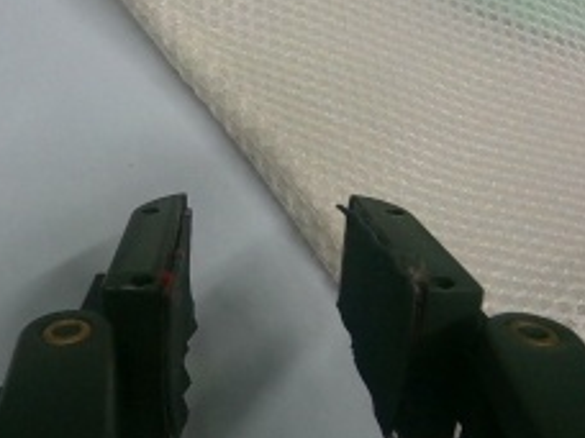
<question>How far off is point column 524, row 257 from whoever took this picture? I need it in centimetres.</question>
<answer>14</answer>
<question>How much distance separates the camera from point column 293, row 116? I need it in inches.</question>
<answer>6</answer>
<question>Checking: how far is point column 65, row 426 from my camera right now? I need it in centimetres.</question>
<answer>5</answer>
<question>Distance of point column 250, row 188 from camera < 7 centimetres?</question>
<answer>No</answer>
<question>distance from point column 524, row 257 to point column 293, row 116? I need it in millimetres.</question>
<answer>67</answer>
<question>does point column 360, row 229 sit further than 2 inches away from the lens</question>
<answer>Yes</answer>
